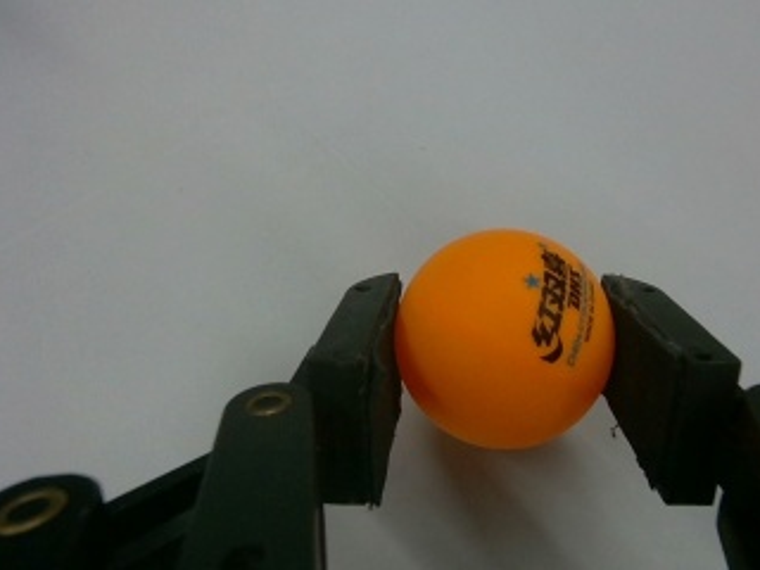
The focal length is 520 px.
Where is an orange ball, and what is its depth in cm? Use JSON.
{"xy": [504, 338], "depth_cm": 6.6}
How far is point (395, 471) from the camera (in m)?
0.12
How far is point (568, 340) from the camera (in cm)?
6.7
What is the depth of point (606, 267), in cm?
14.7
